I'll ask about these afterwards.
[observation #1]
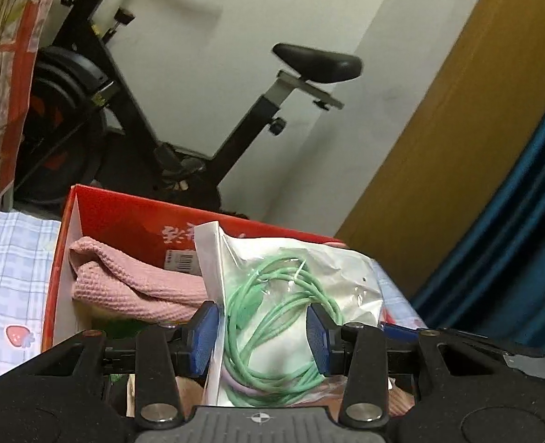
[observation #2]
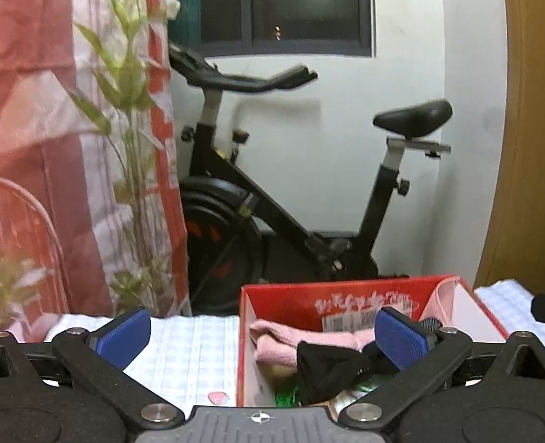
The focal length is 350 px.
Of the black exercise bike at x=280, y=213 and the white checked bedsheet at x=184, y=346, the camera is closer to the white checked bedsheet.
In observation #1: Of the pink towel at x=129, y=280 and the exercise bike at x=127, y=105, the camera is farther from the exercise bike.
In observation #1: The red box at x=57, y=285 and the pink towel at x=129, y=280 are 7.2cm apart.
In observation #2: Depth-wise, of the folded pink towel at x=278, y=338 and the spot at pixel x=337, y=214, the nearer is the folded pink towel at x=278, y=338.
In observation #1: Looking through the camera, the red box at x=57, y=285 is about 18.5cm away.
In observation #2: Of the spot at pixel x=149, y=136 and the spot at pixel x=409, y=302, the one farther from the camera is the spot at pixel x=149, y=136.
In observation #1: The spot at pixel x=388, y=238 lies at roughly 79.9cm from the camera.
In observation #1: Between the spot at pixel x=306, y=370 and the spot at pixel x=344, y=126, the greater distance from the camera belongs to the spot at pixel x=344, y=126.
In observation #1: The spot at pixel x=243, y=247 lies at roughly 18.7cm from the camera.
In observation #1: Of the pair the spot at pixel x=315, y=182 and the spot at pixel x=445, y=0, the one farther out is the spot at pixel x=315, y=182.
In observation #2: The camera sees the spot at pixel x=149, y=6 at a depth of 73.1cm.
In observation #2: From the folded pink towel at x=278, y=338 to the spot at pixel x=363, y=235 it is 77.1cm.
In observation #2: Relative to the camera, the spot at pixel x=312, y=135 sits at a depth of 128.6cm.
